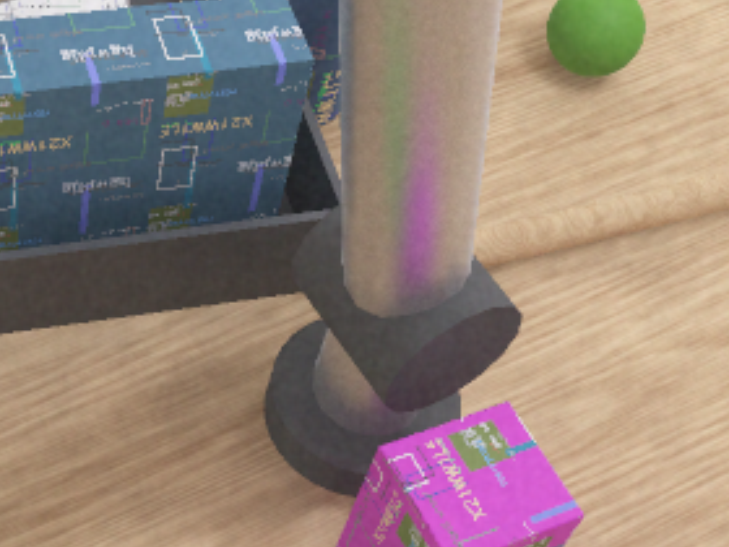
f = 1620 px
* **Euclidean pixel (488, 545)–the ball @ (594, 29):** 0.475 m
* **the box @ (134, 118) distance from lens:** 0.923 m
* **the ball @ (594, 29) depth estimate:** 1.160 m
